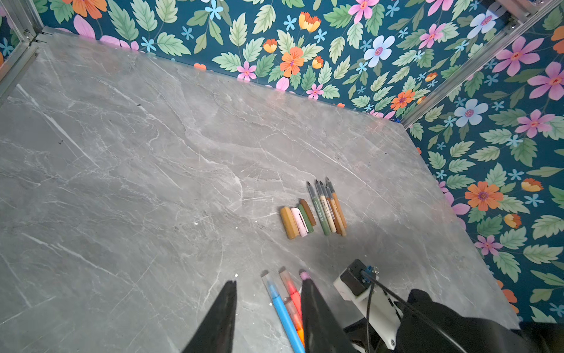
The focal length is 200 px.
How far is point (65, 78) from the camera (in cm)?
37.8
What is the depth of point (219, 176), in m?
0.396
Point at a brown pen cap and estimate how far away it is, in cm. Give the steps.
Position in the image: (302, 201)
Endpoints: (301, 199), (315, 224)
Span in pixels = sqrt((315 - 301)**2 + (224 - 199)**2) = 29 px
Real span ~ 5.8 cm
Distance from the camera = focal length * real span / span in pixels = 200 * 5.8 / 29 = 40.0 cm
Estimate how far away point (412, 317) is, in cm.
18.7
